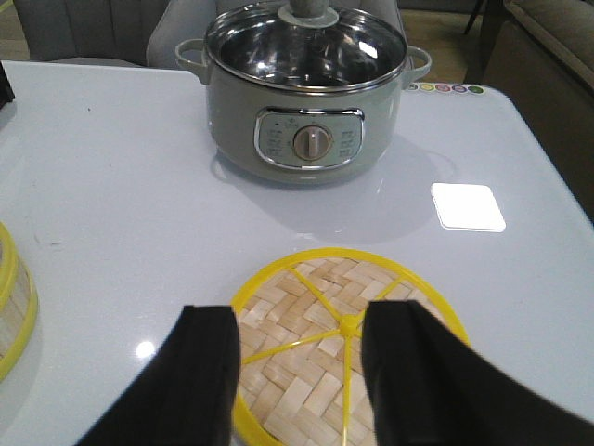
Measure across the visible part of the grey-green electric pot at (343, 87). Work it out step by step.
Actual size: about 24.8 cm
Edge pixels: (205, 36), (391, 137)
Size in the image = sqrt((391 - 205)^2 + (137 - 36)^2) = 212 px
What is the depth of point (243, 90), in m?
0.479
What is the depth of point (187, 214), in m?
0.523
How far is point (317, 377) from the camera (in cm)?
35.4
